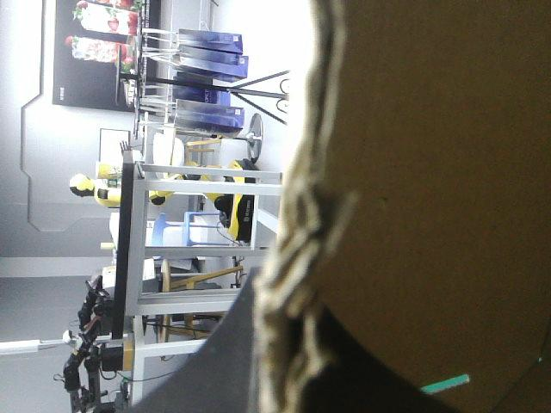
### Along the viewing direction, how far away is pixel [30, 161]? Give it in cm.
Somewhere near 523.6 centimetres.

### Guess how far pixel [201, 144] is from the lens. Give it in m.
The depth is 5.179 metres.

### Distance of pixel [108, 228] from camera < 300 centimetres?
no

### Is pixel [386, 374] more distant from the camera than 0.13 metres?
no

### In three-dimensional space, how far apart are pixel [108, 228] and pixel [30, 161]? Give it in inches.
Around 48.2 inches.

